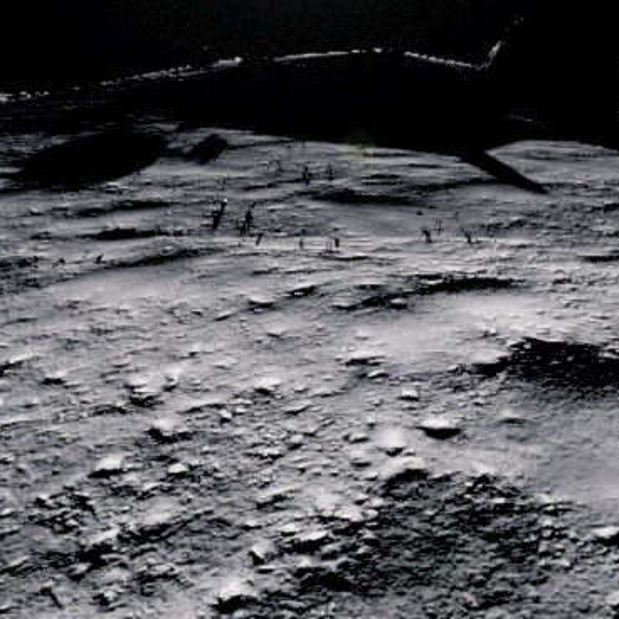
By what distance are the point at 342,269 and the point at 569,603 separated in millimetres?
2310

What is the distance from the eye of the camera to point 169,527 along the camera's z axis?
55.5 inches

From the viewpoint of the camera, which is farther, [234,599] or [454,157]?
[454,157]

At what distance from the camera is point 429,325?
2.24 m

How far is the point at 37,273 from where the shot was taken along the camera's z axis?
13.2 feet

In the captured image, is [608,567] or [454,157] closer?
[608,567]

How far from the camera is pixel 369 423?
166 centimetres

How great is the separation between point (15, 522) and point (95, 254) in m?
3.15

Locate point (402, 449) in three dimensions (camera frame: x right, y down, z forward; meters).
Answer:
(0.27, 0.38, 1.52)

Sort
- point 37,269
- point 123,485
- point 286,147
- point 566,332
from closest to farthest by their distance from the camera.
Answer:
point 123,485
point 566,332
point 37,269
point 286,147

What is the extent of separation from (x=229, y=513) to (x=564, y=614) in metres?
0.77

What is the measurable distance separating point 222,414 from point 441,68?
62.0 feet

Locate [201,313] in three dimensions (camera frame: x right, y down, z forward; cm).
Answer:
(-52, 0, 277)

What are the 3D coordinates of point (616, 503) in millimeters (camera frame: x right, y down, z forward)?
(734, 456, 1266)

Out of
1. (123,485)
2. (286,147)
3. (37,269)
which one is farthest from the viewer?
(286,147)

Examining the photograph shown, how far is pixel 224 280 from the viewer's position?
10.7 feet

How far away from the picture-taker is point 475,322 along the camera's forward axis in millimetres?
2198

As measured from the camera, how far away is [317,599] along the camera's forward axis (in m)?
1.16

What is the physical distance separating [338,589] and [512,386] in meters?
0.87

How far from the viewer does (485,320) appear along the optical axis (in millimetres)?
2198

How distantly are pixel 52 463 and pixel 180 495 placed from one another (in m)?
0.47

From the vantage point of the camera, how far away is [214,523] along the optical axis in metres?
1.39

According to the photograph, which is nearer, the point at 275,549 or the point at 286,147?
the point at 275,549
